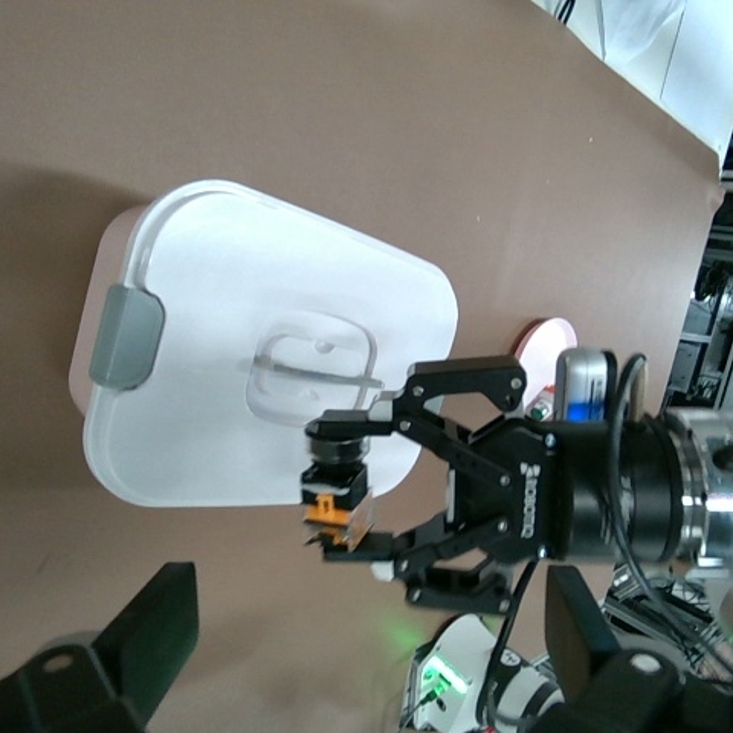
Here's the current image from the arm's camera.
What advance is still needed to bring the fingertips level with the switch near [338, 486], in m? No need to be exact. 0.16m
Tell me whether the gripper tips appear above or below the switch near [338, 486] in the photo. Below
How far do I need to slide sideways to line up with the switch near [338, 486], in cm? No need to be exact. Left 3cm
